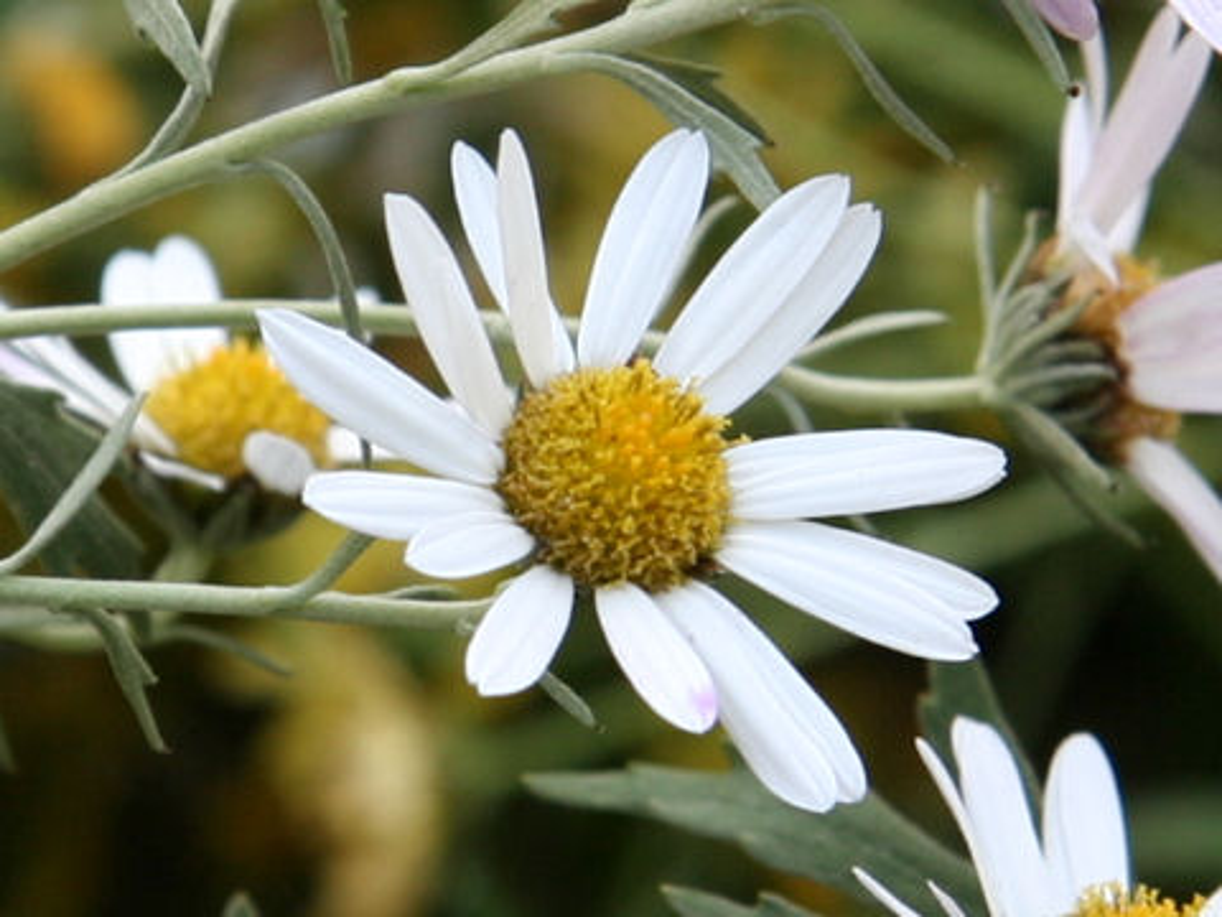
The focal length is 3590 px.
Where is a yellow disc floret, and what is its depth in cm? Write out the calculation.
Location: (617, 477)
Edge pixels: (520, 406), (714, 548)
Span in pixels = √((714 - 520)² + (548 - 406)²) = 240 px
Actual span ≈ 1.5 cm
Distance from the camera = focal length · actual span / span in pixels = 3590 · 1.5 / 240 = 22.4 cm
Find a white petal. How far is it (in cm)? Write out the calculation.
Location: (856, 472)
Edge pixels: (731, 480), (1004, 462)
Span in pixels = √((1004 - 731)² + (480 - 462)²) = 274 px
Actual span ≈ 1.7 cm
Distance from the camera = focal length · actual span / span in pixels = 3590 · 1.7 / 274 = 22.3 cm
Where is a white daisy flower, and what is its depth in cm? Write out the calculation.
Location: (647, 457)
Edge pixels: (388, 227), (968, 655)
Span in pixels = √((968 - 388)² + (655 - 227)²) = 721 px
Actual span ≈ 4.5 cm
Distance from the camera = focal length · actual span / span in pixels = 3590 · 4.5 / 721 = 22.4 cm
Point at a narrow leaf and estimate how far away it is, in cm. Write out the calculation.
Location: (696, 113)
Edge pixels: (581, 52), (777, 189)
Span in pixels = √((777 - 581)² + (189 - 52)²) = 239 px
Actual span ≈ 1.5 cm
Distance from the camera = focal length · actual span / span in pixels = 3590 · 1.5 / 239 = 22.5 cm
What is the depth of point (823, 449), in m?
0.23
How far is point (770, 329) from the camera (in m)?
0.23
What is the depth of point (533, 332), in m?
0.23
